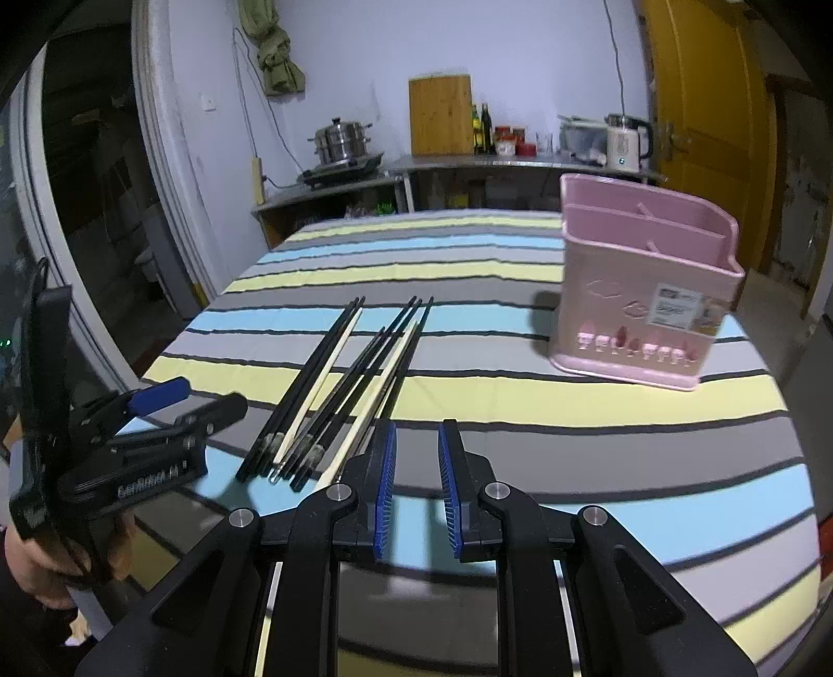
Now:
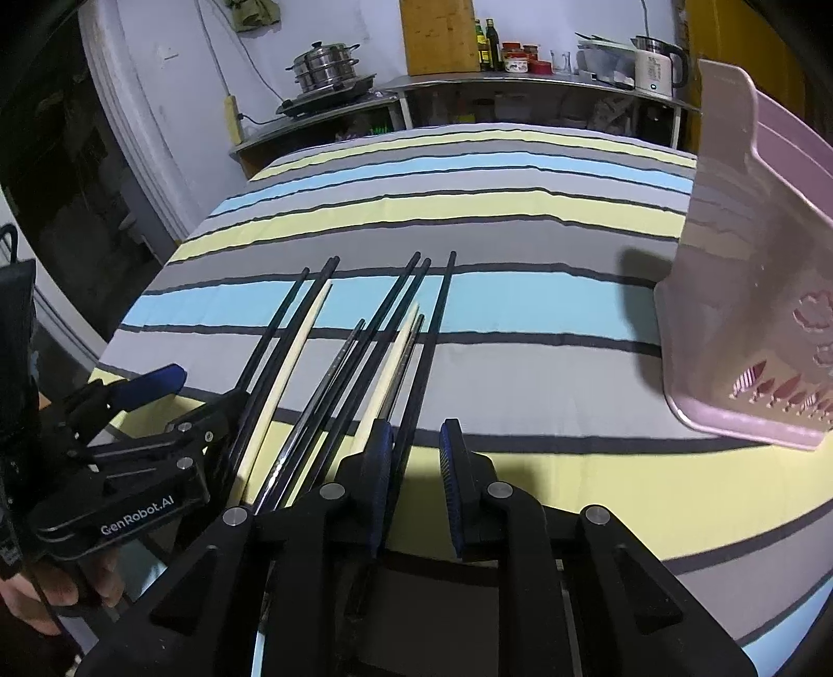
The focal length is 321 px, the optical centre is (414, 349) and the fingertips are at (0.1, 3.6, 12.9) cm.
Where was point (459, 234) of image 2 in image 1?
[439, 286]
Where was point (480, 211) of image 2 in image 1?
[454, 274]
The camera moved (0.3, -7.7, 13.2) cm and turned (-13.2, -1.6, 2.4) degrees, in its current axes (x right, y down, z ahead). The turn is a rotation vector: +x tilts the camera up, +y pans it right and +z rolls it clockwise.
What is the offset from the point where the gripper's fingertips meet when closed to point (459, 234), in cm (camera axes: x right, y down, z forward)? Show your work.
Same point in image 1: (439, 286)
Lens distortion: too large to triangulate
Depth by eye ≈ 20.7 cm
Right of the camera ≈ 3.1 cm
Down from the camera ≈ -7.8 cm
Offset = (right, down, depth) - fingertips = (3.1, -7.8, 20.7) - (0.1, 3.6, 12.9) = (3.0, -11.4, 7.8) cm
Is that point where the fingertips would close? no
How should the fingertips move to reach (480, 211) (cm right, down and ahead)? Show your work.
Same point in image 1: (454, 274)
Lens distortion: too large to triangulate
Depth by eye ≈ 22.0 cm
Right of the camera ≈ 4.9 cm
Down from the camera ≈ -10.2 cm
Offset = (right, down, depth) - fingertips = (4.9, -10.2, 22.0) - (0.1, 3.6, 12.9) = (4.8, -13.8, 9.1) cm
Is that point where the fingertips would close? no
